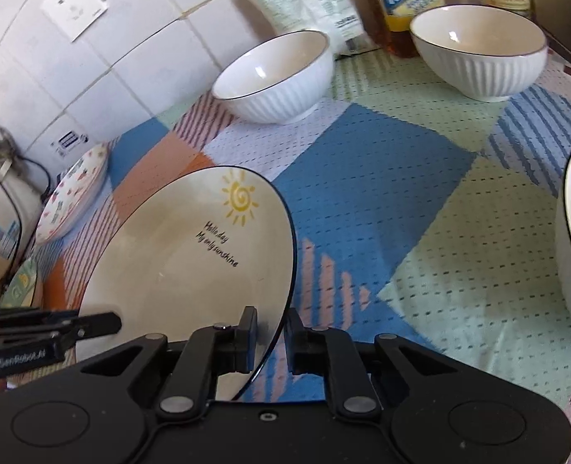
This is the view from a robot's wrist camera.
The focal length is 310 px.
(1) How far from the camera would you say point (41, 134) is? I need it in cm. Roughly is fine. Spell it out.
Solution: forty-seven centimetres
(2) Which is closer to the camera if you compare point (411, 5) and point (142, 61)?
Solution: point (411, 5)
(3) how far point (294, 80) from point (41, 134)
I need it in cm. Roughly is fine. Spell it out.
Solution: fifty-eight centimetres
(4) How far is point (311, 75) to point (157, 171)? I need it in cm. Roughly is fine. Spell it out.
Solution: twenty-two centimetres
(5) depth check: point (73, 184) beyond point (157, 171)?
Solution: yes
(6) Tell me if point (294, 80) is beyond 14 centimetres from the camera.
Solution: yes
